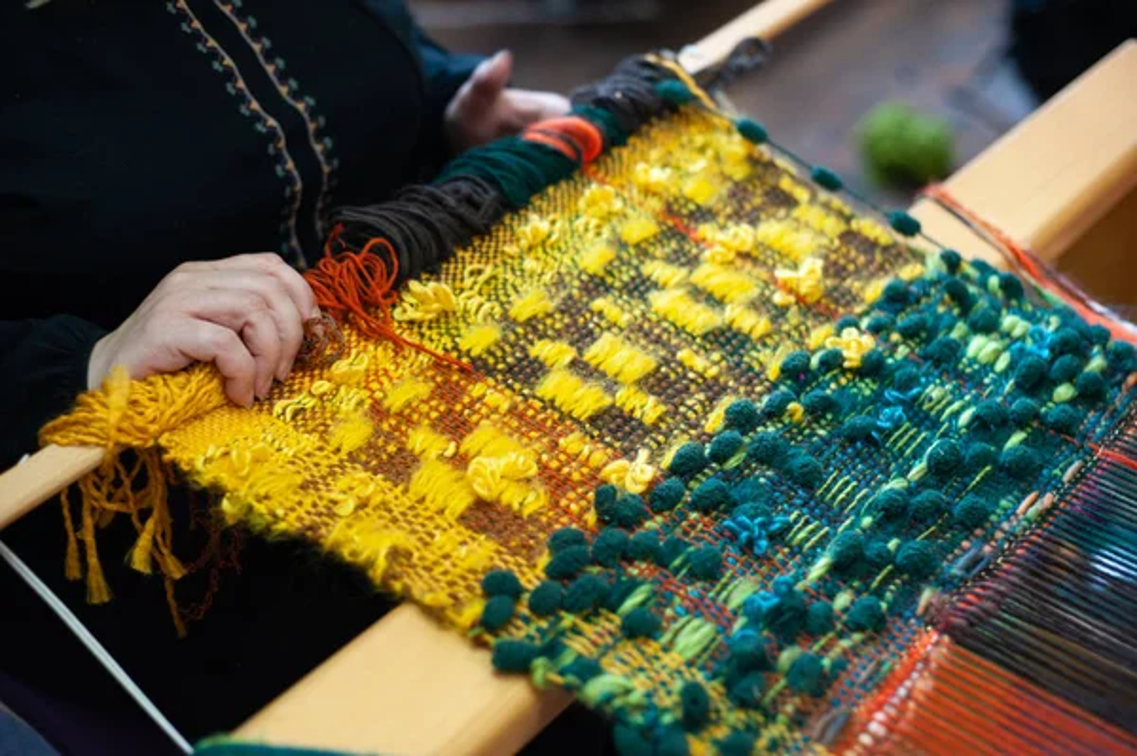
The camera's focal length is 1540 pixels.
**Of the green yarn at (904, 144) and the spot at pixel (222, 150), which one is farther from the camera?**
green yarn at (904, 144)

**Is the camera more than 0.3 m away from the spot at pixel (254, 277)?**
yes

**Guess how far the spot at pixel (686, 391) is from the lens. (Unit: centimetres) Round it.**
58

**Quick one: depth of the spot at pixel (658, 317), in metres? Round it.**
0.61

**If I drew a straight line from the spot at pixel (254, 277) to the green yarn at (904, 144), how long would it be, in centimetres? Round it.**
84

